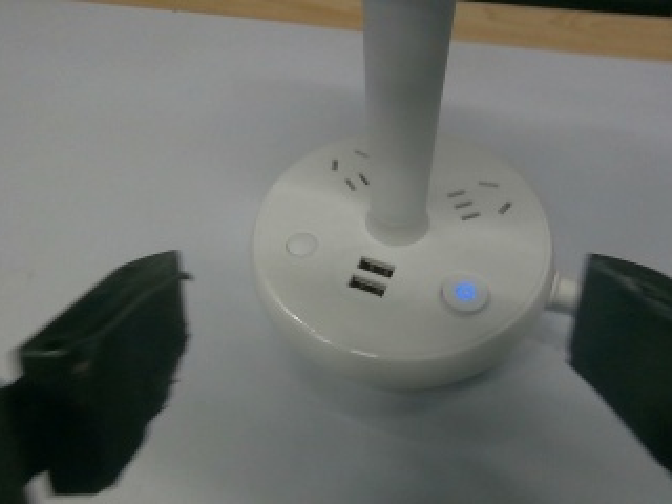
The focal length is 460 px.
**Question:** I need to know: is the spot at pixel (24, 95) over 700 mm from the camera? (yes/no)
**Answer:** no

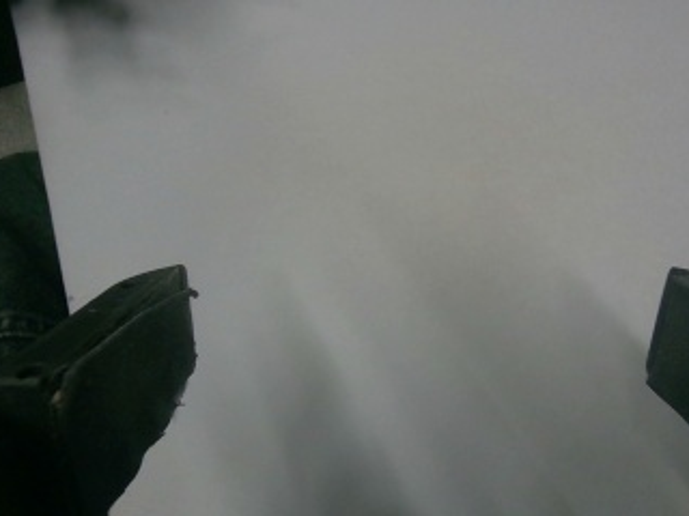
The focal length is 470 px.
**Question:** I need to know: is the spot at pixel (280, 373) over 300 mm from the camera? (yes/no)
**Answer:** no

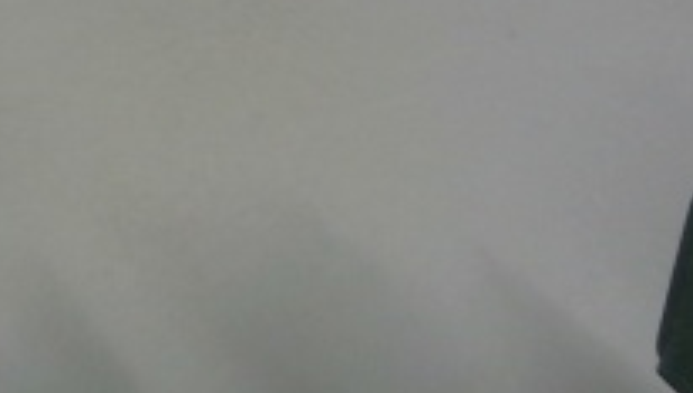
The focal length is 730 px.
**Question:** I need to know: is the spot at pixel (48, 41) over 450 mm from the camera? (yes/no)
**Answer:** no

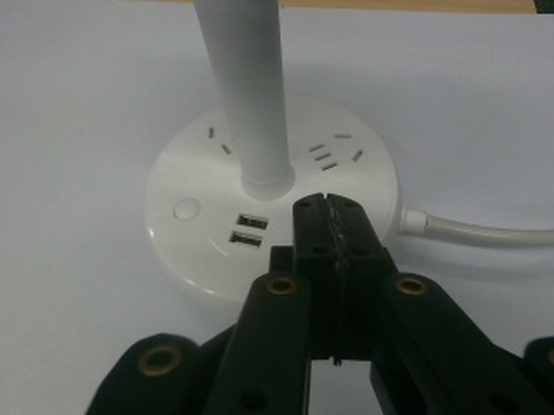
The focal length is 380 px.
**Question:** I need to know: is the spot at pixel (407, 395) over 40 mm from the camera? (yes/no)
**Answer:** yes

